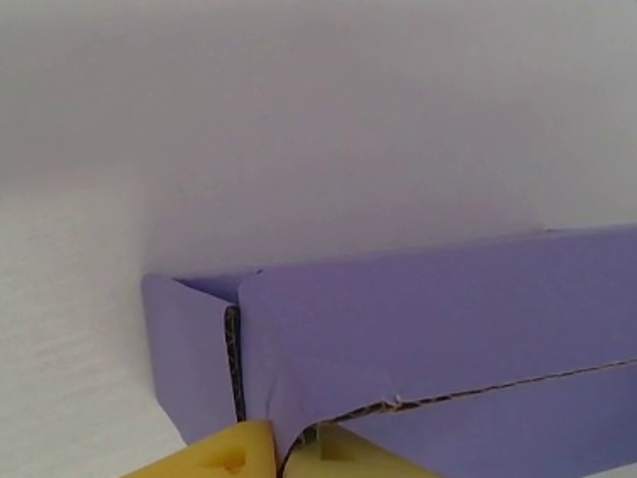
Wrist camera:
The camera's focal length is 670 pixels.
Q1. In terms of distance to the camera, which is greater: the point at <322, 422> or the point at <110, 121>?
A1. the point at <110, 121>

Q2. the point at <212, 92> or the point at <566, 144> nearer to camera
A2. the point at <212, 92>

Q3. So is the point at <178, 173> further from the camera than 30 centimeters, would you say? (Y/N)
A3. N

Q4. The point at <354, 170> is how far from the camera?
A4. ~22.9 centimeters

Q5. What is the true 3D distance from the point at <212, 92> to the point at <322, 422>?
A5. ~14.7 centimeters

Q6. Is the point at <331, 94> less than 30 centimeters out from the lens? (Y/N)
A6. Y

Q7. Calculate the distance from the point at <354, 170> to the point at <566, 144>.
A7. ~9.1 centimeters

